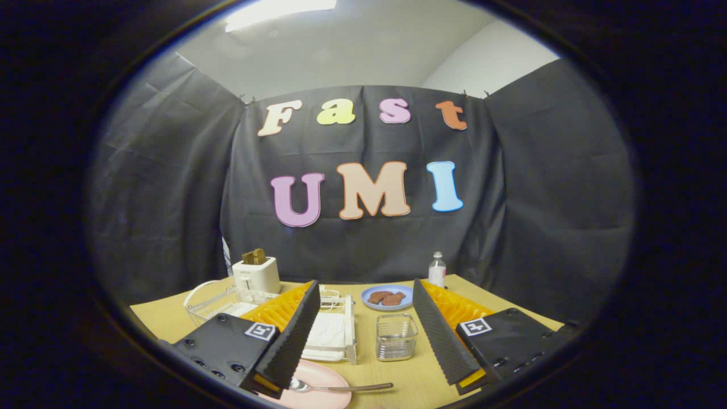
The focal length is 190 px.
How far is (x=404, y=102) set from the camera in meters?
0.957

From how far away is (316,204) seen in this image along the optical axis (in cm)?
88.5

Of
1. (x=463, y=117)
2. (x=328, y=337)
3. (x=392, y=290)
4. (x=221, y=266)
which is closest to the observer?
(x=328, y=337)

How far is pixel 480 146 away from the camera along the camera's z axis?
0.881 metres

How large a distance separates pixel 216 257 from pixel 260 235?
364 mm

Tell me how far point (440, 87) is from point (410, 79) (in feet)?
1.141

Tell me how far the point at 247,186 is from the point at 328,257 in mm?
637

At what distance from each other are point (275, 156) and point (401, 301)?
100.5 cm

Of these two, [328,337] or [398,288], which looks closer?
[328,337]

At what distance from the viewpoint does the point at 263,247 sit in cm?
86.1

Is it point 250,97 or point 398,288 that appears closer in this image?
point 398,288

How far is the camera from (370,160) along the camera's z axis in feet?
3.007

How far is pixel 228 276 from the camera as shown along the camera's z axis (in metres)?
0.840

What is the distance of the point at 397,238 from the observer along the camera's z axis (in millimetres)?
876

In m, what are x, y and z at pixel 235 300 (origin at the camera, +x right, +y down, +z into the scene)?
(-0.441, 0.339, 0.433)

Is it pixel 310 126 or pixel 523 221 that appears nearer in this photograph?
pixel 523 221

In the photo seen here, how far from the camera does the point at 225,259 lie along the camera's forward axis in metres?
0.852

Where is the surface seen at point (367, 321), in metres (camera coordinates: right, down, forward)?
(0.000, 0.353, 0.438)

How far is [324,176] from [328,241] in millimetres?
372

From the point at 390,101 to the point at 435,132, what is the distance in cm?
36.4

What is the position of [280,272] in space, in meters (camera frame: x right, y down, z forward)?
(-0.461, 0.362, 0.856)

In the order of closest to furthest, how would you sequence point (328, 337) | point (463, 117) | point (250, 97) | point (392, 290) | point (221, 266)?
1. point (328, 337)
2. point (392, 290)
3. point (221, 266)
4. point (463, 117)
5. point (250, 97)

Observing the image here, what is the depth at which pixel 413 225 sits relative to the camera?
2.885 ft
